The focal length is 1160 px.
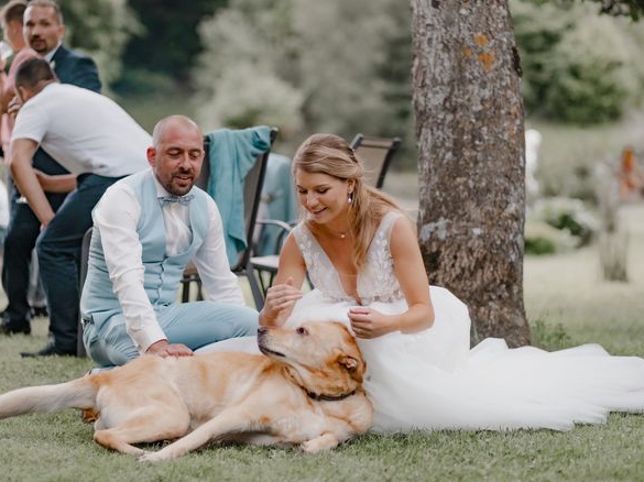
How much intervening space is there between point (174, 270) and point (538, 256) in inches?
448

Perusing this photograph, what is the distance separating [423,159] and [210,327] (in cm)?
170

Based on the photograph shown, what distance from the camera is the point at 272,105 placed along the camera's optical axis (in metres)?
33.4

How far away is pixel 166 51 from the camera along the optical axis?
4260cm

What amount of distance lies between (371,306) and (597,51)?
1159 inches

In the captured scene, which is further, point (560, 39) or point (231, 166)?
point (560, 39)

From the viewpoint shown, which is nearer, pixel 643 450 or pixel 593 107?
pixel 643 450

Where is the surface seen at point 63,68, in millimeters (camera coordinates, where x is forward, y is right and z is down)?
(7471, -1668, -1111)

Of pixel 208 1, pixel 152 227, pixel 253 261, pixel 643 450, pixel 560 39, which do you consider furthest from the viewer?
pixel 208 1

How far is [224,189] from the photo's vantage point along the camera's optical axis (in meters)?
6.35

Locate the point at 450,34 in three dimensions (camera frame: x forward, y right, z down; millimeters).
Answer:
(5838, 649, -1040)

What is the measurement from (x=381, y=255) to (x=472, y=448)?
92cm

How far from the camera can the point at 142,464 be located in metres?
3.74

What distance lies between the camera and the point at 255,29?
1516 inches

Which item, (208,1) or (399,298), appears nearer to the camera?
(399,298)

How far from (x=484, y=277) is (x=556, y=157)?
71.6 ft

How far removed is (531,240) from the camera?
1613 centimetres

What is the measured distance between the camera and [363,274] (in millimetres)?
4712

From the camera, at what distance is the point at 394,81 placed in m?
36.0

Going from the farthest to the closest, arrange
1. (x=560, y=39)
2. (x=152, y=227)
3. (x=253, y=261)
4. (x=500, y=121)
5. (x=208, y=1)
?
(x=208, y=1), (x=560, y=39), (x=253, y=261), (x=500, y=121), (x=152, y=227)

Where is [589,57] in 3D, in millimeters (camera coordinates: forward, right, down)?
(32621, 7527, -5157)

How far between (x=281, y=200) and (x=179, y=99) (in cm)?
3232

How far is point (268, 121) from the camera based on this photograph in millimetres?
33144
